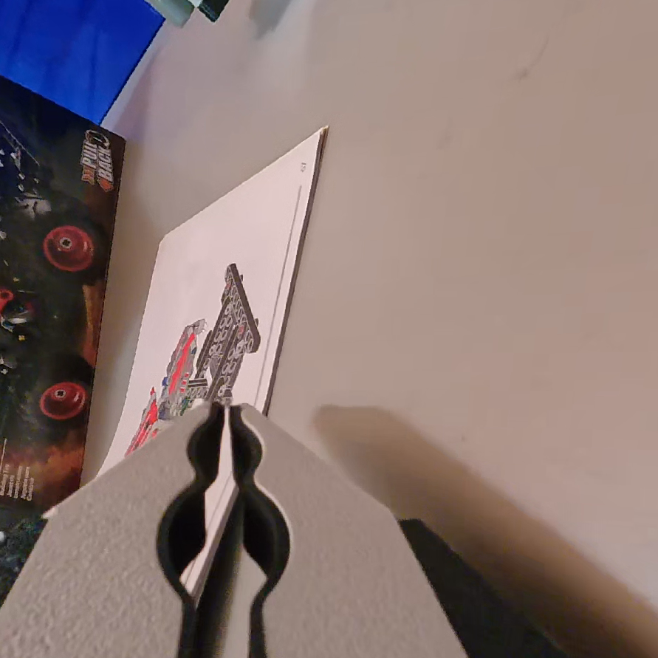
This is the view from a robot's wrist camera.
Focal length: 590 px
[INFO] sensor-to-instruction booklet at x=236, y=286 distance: 22.0 cm
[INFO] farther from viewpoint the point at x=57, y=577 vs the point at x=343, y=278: The point at x=343, y=278
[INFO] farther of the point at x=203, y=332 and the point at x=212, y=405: The point at x=203, y=332
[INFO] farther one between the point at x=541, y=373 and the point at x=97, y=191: The point at x=97, y=191
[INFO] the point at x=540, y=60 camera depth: 14.6 cm
